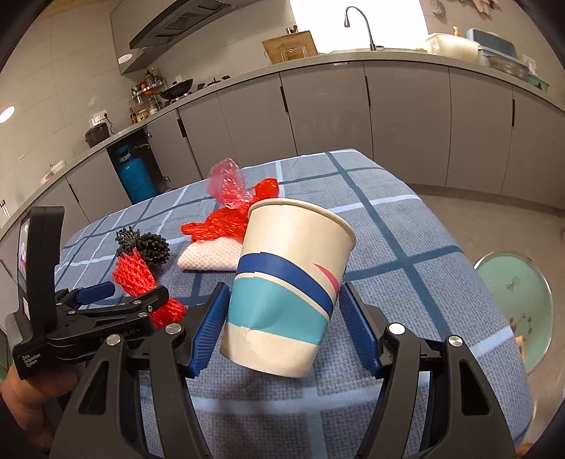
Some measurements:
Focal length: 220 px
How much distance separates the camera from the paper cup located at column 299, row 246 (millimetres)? About 103 mm from the camera.
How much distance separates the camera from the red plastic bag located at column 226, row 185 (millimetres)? About 201 mm from the camera.
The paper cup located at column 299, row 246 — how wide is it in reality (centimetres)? Roughly 5.3 cm.
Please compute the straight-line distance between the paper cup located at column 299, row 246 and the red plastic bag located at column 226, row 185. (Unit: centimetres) The distance is about 12.7 cm.
